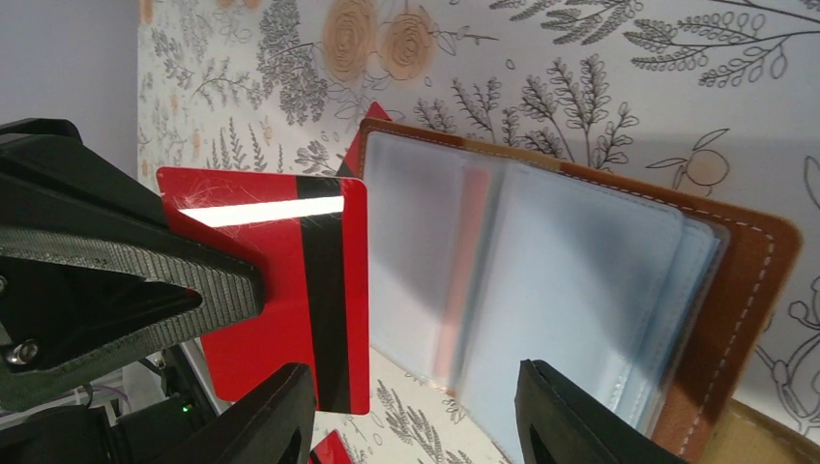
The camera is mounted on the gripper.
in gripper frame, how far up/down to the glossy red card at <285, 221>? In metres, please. Up: 0.028 metres
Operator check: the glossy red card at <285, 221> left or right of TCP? Left
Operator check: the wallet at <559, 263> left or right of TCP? Right
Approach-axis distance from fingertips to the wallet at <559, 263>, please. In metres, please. 0.035 metres
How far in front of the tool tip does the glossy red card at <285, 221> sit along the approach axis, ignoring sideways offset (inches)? 1.1 inches
